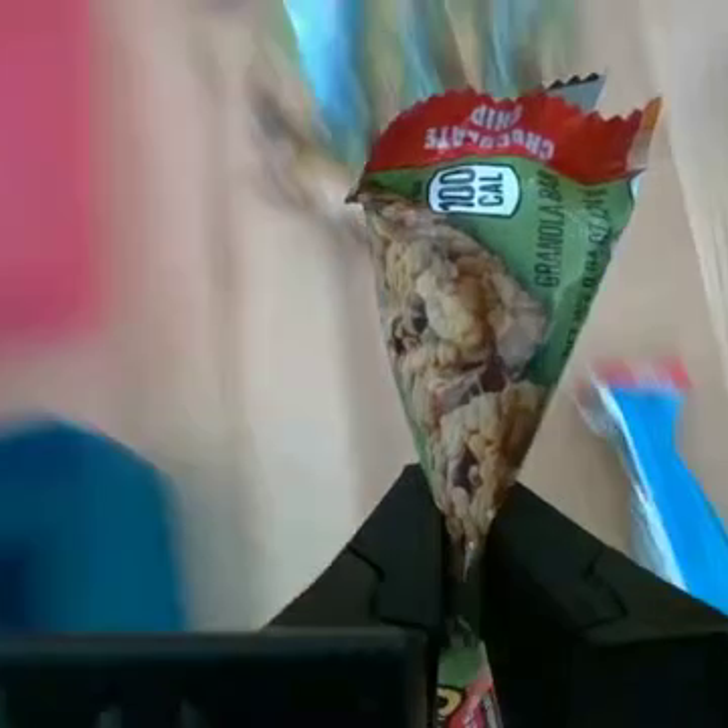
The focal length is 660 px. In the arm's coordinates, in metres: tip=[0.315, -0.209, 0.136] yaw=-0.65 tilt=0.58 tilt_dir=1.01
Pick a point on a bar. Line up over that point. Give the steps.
Bar: pixel (486, 304)
Where the gripper would land: (445, 485)
Error right in the picture: about 0.004 m
Error up in the picture: about 0.021 m
Picture right, in the arm's axes = (cos(yaw), sin(yaw)) = (cos(-0.65), sin(-0.65)) = (0.796, -0.605)
Picture up, in the arm's axes = (-sin(yaw), cos(yaw)) = (0.605, 0.796)
Move = error right * picture right + error up * picture up = 0.004 * (0.796, -0.605) + 0.021 * (0.605, 0.796) = (0.016, 0.014) m
New position = tip + move = (0.315, -0.209) + (0.016, 0.014) = (0.331, -0.195) m
Length of the move = sqrt(0.016^2 + 0.014^2) = 0.021 m
Already lined up (within 0.02 m)? 0.021 >= 0.02, so no
